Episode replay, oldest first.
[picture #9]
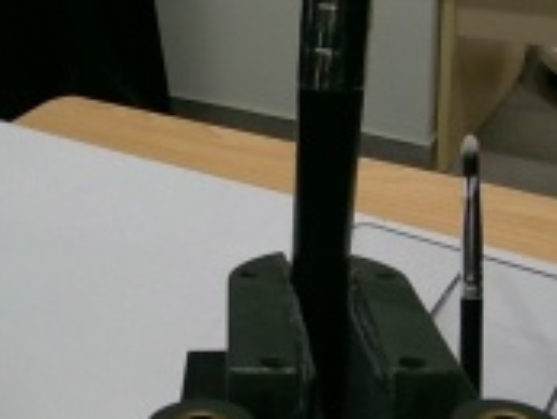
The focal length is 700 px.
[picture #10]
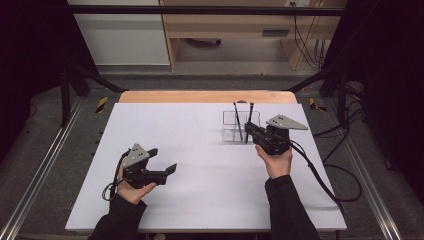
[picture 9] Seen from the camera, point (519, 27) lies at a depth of 140.8 centimetres.
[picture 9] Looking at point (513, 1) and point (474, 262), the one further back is point (513, 1).
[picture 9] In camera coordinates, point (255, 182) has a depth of 52.7 centimetres.
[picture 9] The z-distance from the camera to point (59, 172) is 52.7 centimetres.
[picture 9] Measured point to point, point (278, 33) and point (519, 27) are 52.5 centimetres apart.
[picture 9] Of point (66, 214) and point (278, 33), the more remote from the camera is point (278, 33).
